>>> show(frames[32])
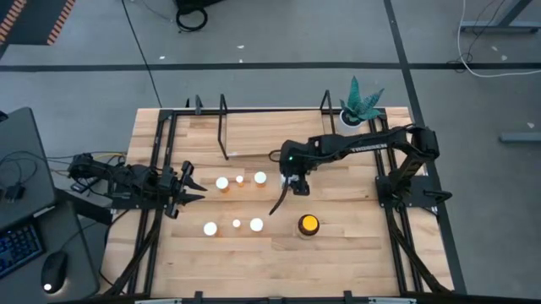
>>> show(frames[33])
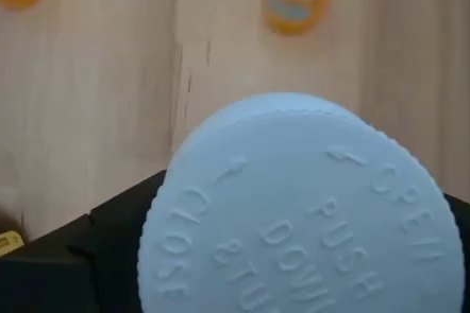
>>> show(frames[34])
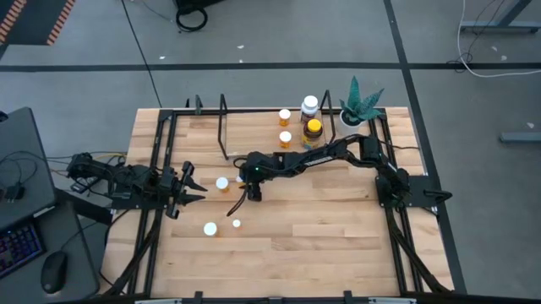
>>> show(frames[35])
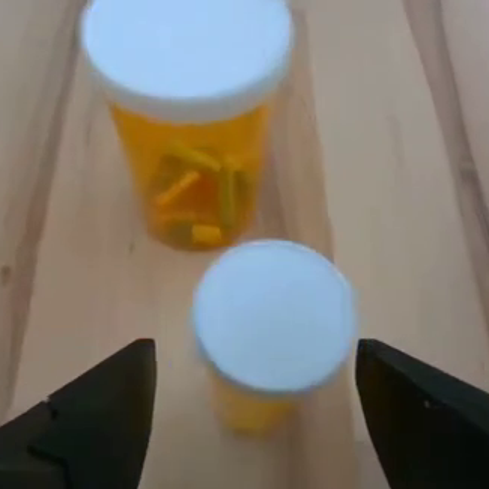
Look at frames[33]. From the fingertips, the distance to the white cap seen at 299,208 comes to five centimetres.
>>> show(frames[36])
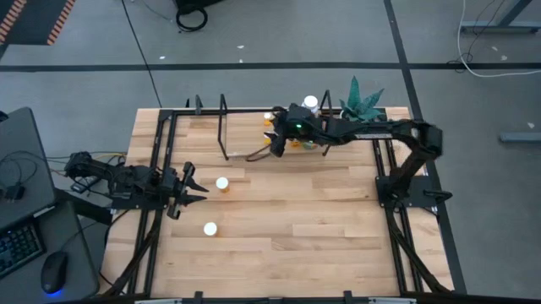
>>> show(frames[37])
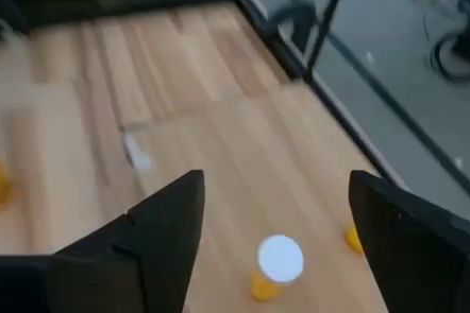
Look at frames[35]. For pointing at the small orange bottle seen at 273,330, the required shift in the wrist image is up.
